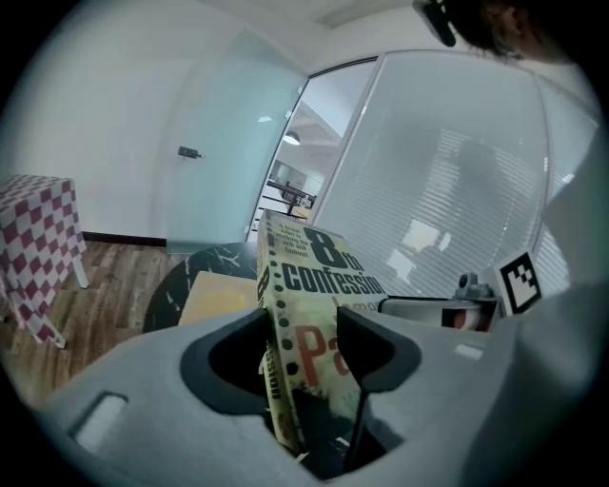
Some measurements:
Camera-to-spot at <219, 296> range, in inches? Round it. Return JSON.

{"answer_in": 11}

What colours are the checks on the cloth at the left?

Dark pinkish red and white

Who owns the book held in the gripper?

Can't tell from the photo

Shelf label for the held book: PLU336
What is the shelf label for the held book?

The shelf label for the held book is PLU336.

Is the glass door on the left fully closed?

No, the glass door is standing open.

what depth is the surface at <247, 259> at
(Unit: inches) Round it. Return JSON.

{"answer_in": 21}

